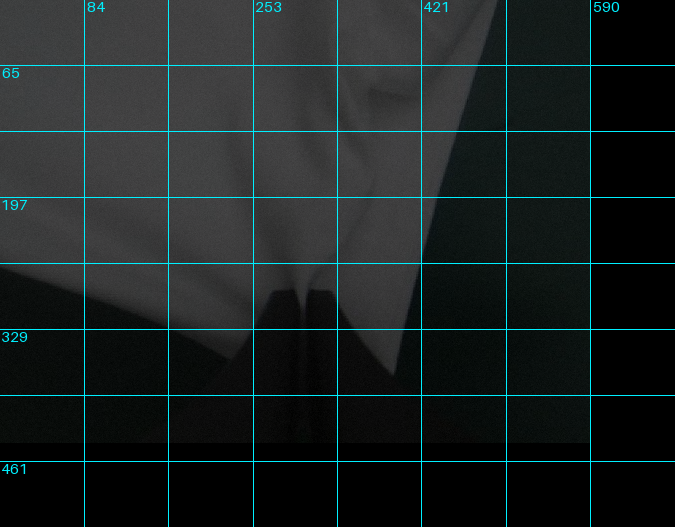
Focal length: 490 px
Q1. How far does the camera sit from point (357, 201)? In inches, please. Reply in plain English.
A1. That's 5.5in.

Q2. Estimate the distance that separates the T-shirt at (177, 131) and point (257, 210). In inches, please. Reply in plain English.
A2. I'd say 1.5in.

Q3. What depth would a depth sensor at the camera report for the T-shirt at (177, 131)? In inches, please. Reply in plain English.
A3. Approximately 6.1in.

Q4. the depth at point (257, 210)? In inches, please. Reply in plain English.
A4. Depth: 5.8in.

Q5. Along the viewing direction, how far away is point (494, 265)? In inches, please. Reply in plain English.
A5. It's 5.7in away.

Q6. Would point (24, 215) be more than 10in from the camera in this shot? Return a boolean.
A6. false

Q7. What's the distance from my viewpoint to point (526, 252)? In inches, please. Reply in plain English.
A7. Approximately 5.6in.

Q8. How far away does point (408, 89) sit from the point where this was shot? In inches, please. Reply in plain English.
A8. I'd say 5.5in.

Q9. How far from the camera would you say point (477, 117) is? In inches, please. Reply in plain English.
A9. 5.6in from the camera.

